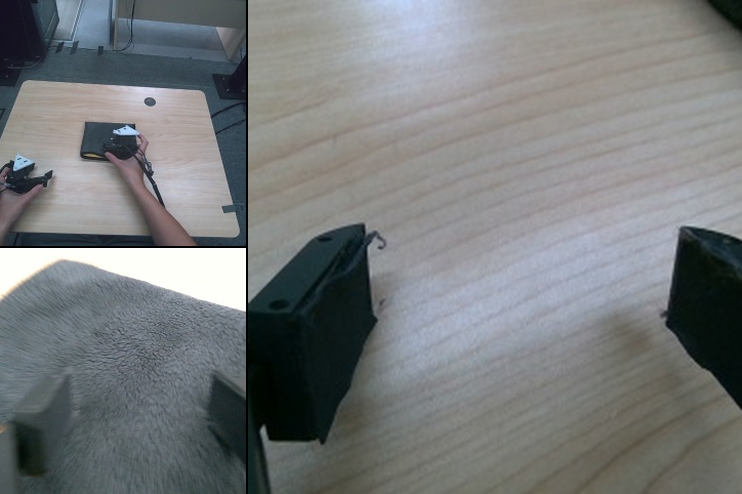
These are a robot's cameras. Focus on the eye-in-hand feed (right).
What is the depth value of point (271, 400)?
approx. 6.5 cm
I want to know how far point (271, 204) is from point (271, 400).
approx. 6.5 cm
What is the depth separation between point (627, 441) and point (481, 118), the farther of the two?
approx. 3.7 cm
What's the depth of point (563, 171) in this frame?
approx. 13.0 cm
